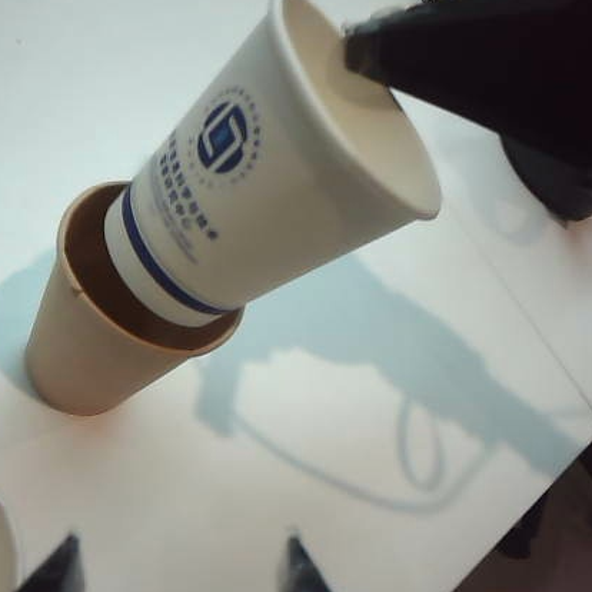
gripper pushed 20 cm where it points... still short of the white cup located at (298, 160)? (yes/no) no
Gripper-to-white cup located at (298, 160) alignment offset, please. right 2 cm; up 3 cm
